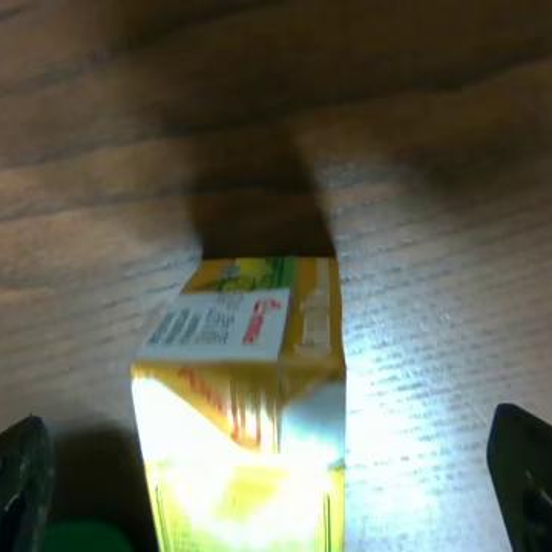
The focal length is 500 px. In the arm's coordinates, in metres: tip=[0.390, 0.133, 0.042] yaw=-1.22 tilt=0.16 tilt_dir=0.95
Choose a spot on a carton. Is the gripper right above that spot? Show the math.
Carton: pixel (239, 370)
Where the gripper would land: (259, 456)
Error right in the image ≈ -0.003 m
Error up in the image ≈ 0.020 m
Image right, in the arm's axes = (cos(yaw), sin(yaw)) = (cos(-1.22), sin(-1.22)) = (0.344, -0.939)
Image up, in the arm's axes = (-sin(yaw), cos(yaw)) = (0.939, 0.344)
Move = error right × image right + error up × image up = -0.003 × (0.344, -0.939) + 0.020 × (0.939, 0.344) = (0.018, 0.010) m
Target = tip + move = (0.390, 0.133) + (0.018, 0.010) = (0.408, 0.143) m
Distance to move = √(0.018² + 0.010²) = 0.021 m
Lined up (within 0.02 m)? 0.021 ≥ 0.02, so no
